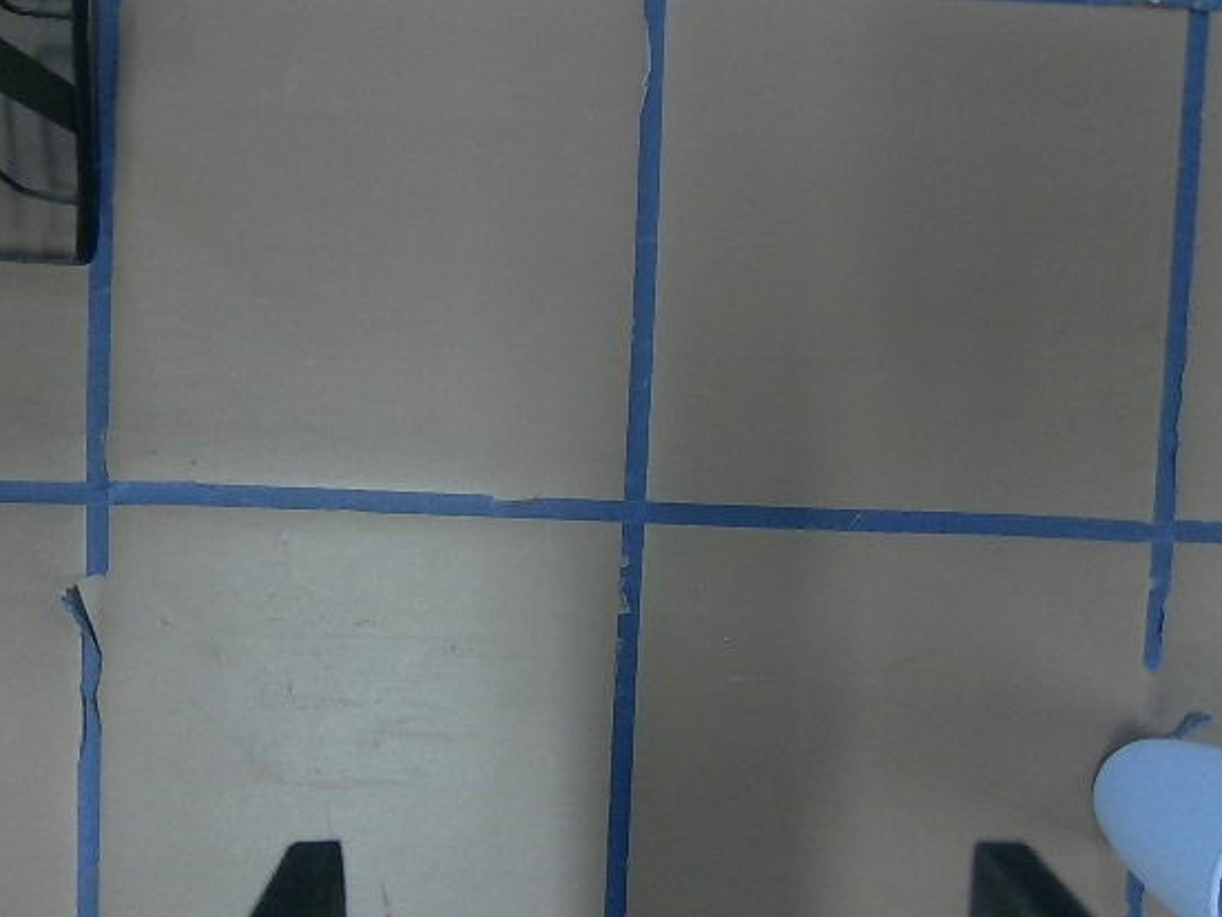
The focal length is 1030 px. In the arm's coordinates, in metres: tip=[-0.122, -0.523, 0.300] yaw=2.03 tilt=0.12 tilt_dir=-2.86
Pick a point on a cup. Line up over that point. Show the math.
Cup: at (1181, 816)
Where the gripper would land: (590, 626)
Gap right in the image ≈ 0.223 m
Gap up in the image ≈ -0.070 m
Image right, in the arm's axes = (cos(yaw), sin(yaw)) = (cos(2.03), sin(2.03)) = (-0.443, 0.896)
Image up, in the arm's axes = (-sin(yaw), cos(yaw)) = (-0.896, -0.443)
Move = gap right × image right + gap up × image up = 0.223 × (-0.443, 0.896) + (-0.070) × (-0.896, -0.443) = (-0.036, 0.231) m
Target = tip + move = (-0.122, -0.523) + (-0.036, 0.231) = (-0.158, -0.292) m
Distance to move = √((-0.036)² + 0.231²) = 0.234 m
Lined up to begin with (within 0.02 m)? 0.234 ≥ 0.02, so no
